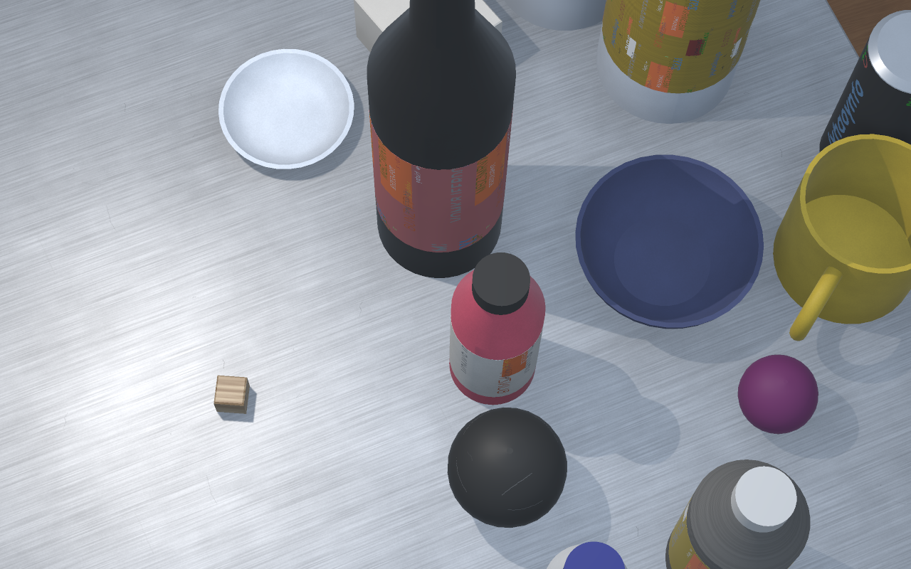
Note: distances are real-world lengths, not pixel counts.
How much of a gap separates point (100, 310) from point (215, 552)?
0.164m

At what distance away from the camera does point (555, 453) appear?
917 millimetres

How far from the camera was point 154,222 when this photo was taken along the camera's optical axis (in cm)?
102.4

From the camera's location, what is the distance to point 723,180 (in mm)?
1001

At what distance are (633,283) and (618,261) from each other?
0.016m

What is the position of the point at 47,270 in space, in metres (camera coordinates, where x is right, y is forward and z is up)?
(-0.245, 1.012, 0.008)

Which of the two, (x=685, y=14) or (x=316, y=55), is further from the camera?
(x=316, y=55)

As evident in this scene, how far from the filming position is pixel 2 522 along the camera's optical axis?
3.130ft

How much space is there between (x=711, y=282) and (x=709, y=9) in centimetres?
17.1

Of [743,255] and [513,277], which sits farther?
[743,255]

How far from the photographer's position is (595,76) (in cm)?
106.6

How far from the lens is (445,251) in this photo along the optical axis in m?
0.975

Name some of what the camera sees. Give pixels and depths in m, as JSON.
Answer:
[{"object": "ball", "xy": [778, 394], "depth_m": 0.943}, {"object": "bowl", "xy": [669, 241], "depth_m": 1.020}]

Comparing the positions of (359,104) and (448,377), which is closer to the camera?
(448,377)

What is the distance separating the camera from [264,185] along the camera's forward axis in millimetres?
1035

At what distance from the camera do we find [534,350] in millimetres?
929

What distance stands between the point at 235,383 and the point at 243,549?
0.095 metres

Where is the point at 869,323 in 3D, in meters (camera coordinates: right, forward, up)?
(0.248, 1.007, -0.023)
